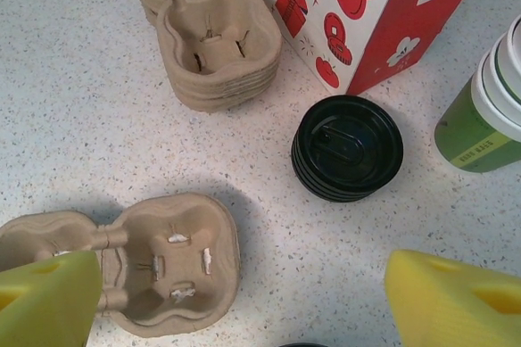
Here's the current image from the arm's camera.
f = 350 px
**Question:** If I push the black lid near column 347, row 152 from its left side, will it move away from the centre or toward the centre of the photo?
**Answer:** away from the centre

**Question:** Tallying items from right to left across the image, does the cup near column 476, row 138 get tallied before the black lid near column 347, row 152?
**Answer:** yes

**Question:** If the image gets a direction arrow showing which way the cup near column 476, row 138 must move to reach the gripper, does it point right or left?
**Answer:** left

